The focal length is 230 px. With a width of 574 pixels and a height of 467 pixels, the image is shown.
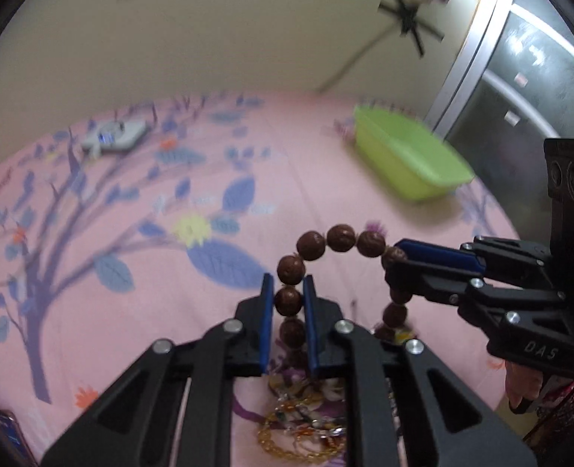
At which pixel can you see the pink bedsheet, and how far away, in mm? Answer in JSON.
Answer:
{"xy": [134, 329], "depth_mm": 133}

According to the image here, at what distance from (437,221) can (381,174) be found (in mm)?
106

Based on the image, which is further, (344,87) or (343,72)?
(344,87)

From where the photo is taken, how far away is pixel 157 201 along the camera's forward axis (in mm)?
200

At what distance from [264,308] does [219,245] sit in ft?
0.376

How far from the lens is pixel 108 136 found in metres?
0.224

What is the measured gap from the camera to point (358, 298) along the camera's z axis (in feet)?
0.617

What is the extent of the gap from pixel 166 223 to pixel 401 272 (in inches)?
7.47

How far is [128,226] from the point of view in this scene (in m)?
0.177

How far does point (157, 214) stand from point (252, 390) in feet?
0.559

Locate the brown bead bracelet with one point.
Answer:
(313,246)

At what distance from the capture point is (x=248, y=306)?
9.0 centimetres

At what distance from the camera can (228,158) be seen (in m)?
0.256

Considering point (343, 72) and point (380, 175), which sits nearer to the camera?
point (380, 175)

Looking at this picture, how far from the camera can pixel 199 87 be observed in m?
0.323

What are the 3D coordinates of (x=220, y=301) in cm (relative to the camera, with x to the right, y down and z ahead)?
(-5.0, 5.1, 16.3)

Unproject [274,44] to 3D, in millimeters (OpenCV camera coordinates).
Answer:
(-21, -324, 297)

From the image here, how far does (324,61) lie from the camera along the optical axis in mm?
354
